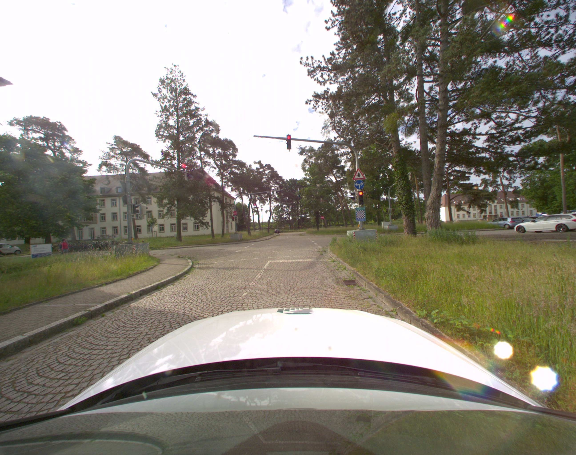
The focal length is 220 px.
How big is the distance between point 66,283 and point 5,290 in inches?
48.6

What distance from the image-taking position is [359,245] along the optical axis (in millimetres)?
8715

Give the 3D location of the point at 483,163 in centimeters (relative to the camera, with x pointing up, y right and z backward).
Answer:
(385, 1191, -1339)

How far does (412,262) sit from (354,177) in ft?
28.9

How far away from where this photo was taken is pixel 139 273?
8362 millimetres

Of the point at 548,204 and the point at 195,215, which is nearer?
the point at 195,215

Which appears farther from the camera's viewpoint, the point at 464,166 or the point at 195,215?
the point at 195,215

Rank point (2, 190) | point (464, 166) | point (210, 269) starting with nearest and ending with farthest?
point (210, 269) → point (464, 166) → point (2, 190)

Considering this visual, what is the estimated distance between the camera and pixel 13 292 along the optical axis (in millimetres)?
5041

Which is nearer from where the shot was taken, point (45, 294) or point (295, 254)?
point (45, 294)

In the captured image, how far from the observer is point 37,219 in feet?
74.5

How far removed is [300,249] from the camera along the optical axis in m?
14.9

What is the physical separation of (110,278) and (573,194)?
90185 millimetres

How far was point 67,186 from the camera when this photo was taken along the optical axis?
24.7 m

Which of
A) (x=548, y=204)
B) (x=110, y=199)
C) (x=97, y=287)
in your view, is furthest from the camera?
(x=548, y=204)

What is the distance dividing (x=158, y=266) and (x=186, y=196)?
60.1 feet

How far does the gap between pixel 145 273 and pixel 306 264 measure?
6.39m

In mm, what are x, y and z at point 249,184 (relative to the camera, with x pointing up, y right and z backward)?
(6512, -6721, -33817)

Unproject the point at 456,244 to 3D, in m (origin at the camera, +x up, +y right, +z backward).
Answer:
(-0.75, 7.06, -9.25)

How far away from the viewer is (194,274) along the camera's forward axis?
28.2ft

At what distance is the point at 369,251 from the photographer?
8860 mm

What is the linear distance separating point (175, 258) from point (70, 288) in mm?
8939

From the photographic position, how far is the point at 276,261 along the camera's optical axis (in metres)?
10.00
